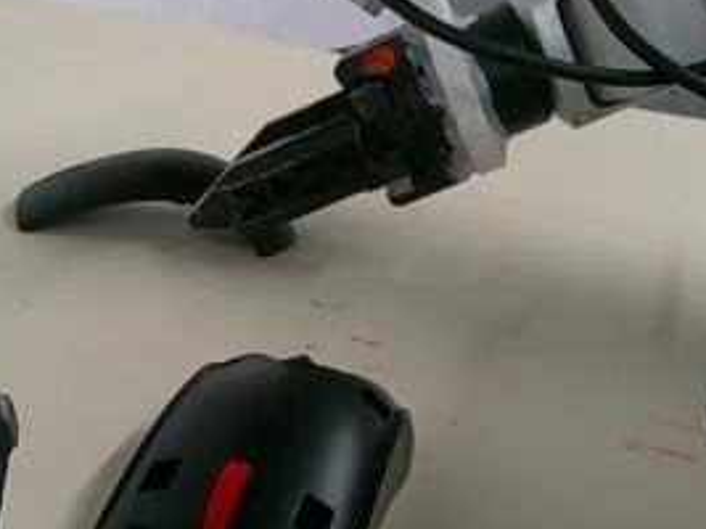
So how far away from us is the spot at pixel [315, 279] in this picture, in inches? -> I'd estimate 15.9 inches.
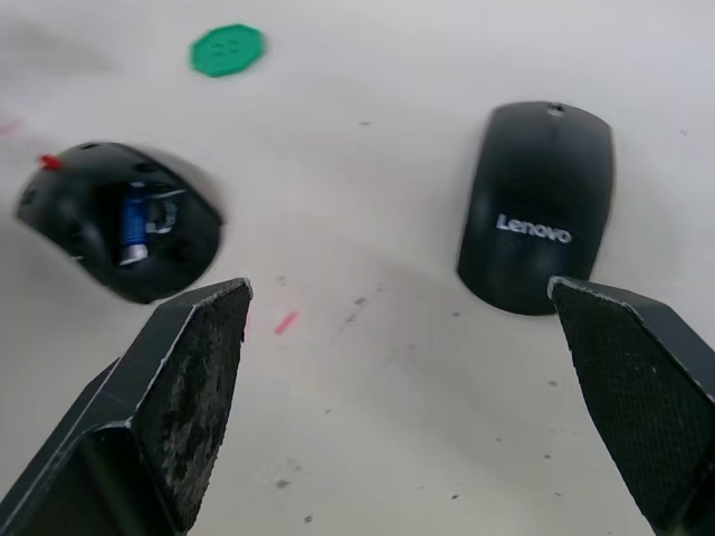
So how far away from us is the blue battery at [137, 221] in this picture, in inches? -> I'd estimate 7.6 inches.
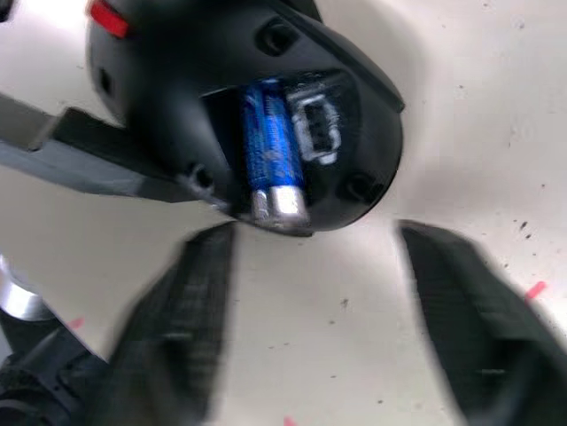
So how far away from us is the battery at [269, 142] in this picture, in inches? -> I'd estimate 3.7 inches.
